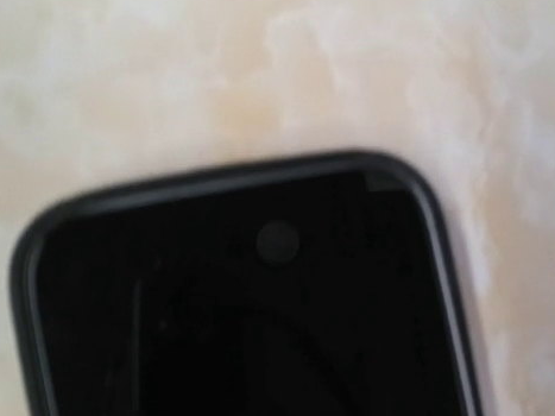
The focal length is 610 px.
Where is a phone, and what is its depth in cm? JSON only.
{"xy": [244, 342], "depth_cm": 10.2}
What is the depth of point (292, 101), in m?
0.117
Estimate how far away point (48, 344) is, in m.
0.098
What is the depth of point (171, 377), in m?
0.099
